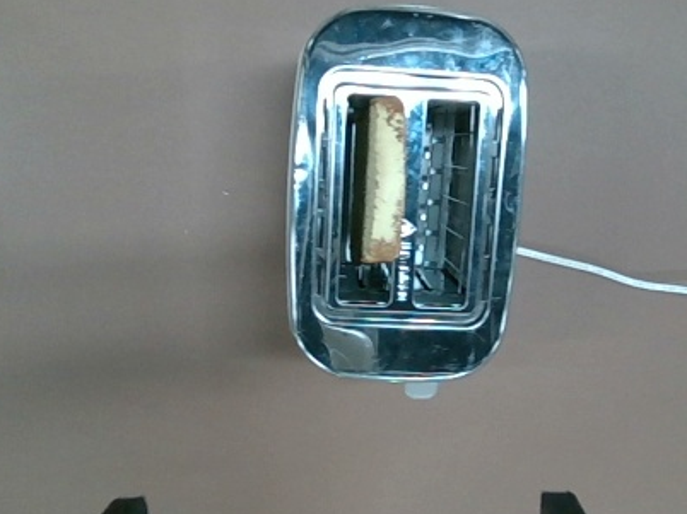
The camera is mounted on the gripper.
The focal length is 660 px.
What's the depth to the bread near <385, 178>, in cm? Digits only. 38.9
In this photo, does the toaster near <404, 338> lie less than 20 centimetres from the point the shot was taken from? No.
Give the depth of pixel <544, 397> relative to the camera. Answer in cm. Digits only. 64.1
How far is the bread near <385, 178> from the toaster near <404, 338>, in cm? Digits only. 12.1
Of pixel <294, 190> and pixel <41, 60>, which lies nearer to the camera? pixel <294, 190>
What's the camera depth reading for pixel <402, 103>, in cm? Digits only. 42.0
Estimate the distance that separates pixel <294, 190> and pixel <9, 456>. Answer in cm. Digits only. 42.7
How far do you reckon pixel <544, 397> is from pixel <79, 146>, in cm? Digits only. 49.4
